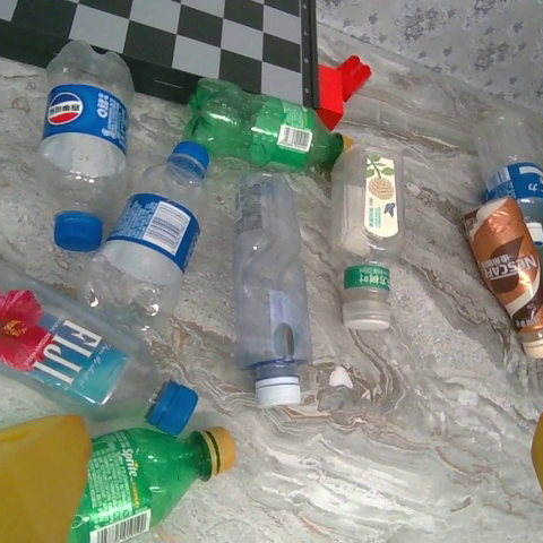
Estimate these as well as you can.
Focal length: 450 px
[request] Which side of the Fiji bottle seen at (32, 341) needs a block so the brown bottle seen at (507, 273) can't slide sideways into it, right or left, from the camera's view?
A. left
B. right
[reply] B. right
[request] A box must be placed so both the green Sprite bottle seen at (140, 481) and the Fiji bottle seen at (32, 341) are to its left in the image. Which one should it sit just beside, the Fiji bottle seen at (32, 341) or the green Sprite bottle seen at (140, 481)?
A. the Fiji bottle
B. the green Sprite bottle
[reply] B. the green Sprite bottle
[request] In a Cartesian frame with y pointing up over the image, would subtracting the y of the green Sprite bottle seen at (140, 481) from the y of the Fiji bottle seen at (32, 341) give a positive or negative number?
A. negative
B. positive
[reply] B. positive
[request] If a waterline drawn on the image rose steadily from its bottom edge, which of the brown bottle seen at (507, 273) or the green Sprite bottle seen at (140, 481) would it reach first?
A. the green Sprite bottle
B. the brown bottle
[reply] A. the green Sprite bottle
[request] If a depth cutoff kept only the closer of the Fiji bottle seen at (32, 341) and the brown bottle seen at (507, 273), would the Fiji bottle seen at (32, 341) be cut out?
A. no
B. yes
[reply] A. no
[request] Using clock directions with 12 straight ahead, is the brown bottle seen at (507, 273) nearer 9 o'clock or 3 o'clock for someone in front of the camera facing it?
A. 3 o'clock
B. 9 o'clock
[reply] B. 9 o'clock
